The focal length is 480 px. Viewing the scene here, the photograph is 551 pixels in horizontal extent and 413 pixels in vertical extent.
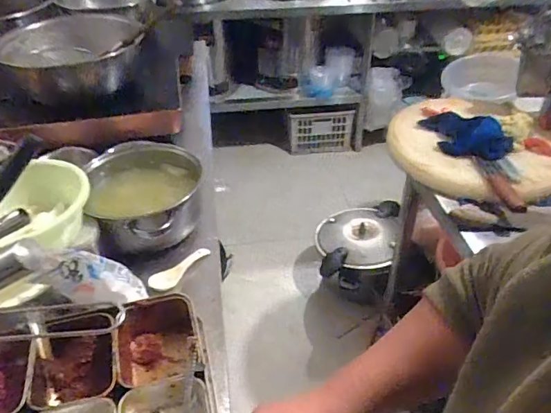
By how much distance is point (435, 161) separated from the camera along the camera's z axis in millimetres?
1041

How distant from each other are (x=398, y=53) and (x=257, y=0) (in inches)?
28.21

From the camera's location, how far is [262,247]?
2011 millimetres

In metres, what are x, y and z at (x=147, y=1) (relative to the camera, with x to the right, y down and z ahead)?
(-0.426, -0.678, 1.580)

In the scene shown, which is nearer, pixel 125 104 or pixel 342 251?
pixel 125 104

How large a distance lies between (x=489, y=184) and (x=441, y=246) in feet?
1.657

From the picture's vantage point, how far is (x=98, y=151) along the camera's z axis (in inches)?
44.65

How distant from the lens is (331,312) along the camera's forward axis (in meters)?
1.666

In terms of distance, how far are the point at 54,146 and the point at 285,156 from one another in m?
1.537

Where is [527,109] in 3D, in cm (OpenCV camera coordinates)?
(60.9, -23.5, 115.0)

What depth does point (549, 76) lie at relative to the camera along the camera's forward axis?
1131 millimetres

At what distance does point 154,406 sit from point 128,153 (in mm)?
501

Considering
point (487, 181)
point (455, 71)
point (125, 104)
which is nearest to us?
point (487, 181)

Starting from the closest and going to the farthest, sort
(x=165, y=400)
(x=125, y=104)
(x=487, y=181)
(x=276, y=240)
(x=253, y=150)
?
(x=165, y=400) → (x=487, y=181) → (x=125, y=104) → (x=276, y=240) → (x=253, y=150)

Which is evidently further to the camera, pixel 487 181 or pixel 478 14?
pixel 478 14

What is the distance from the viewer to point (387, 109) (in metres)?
2.578

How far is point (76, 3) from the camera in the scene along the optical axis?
1.304m

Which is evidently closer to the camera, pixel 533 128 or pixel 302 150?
pixel 533 128

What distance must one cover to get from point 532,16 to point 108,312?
7.420ft

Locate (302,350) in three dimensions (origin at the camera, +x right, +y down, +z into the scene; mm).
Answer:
(92, 496, 1646)

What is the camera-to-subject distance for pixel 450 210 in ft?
3.089

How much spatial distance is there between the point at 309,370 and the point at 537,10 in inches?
73.19

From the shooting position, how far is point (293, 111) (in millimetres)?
2482
